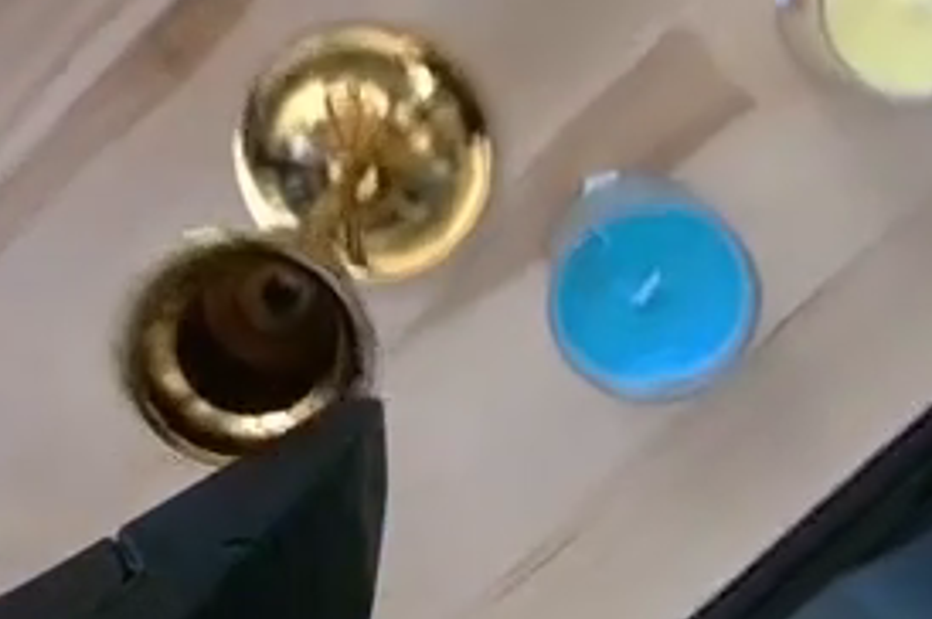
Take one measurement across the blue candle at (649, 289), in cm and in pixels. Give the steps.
Real span ≈ 5.0 cm
Endpoints: (552, 289), (756, 289)
Span in the image = 756 - 552 = 204 px
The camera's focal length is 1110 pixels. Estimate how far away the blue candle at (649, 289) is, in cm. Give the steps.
Distance = focal length × real span / span in the image = 1110 × 5.0 / 204 = 27.2 cm
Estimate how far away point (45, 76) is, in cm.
28.5
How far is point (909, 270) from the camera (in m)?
0.313
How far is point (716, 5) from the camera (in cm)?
29.2
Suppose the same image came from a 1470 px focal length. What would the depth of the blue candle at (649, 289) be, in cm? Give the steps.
Distance = focal length × real span / span in the image = 1470 × 5.0 / 204 = 36.0 cm
